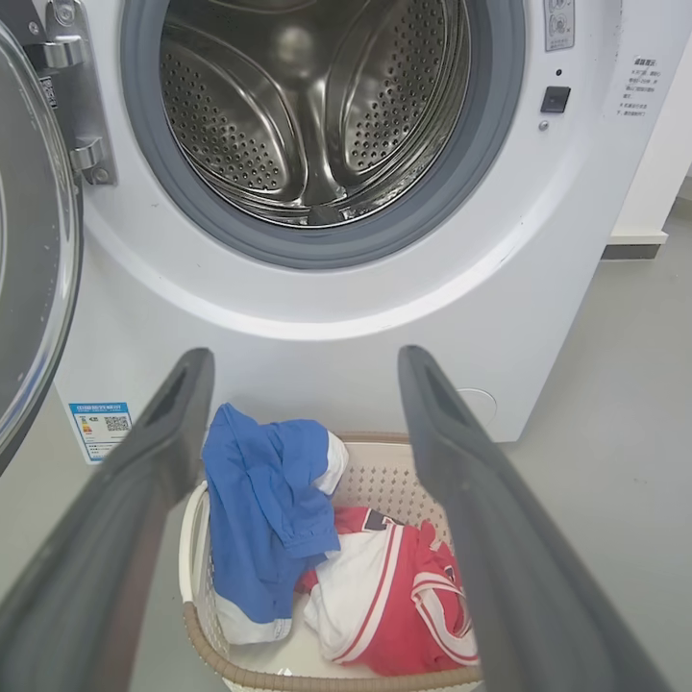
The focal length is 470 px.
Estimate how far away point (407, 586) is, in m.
0.444
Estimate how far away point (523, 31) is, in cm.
38.5
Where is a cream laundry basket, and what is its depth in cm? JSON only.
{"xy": [284, 664], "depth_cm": 46.8}
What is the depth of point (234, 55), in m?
0.708
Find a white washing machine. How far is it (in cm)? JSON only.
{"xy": [416, 190], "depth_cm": 48.2}
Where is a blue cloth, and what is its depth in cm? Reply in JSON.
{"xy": [271, 512], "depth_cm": 47.9}
